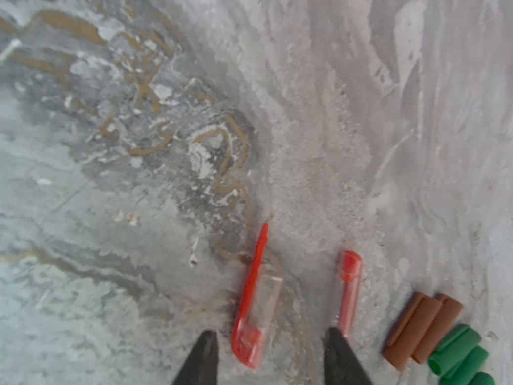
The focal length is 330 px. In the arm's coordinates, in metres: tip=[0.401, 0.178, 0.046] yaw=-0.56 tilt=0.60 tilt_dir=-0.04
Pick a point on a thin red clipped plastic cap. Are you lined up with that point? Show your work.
Thin red clipped plastic cap: pixel (254, 304)
Where the gripper would land, going straight down: (221, 293)
Offset right in the image ≈ 0.013 m
Offset up in the image ≈ -0.008 m
Image right, in the arm's axes = (cos(yaw), sin(yaw)) = (cos(-0.56), sin(-0.56)) = (0.847, -0.531)
Image up, in the arm's axes = (-sin(yaw), cos(yaw)) = (0.531, 0.847)
Move = offset right × image right + offset up × image up = 0.013 × (0.847, -0.531) + (-0.008) × (0.531, 0.847) = (0.007, -0.014) m
New position = tip + move = (0.401, 0.178) + (0.007, -0.014) = (0.408, 0.164) m
Length of the move = √(0.007² + (-0.014)²) = 0.016 m
Lined up (within 0.02 m)? 0.016 < 0.02, so yes
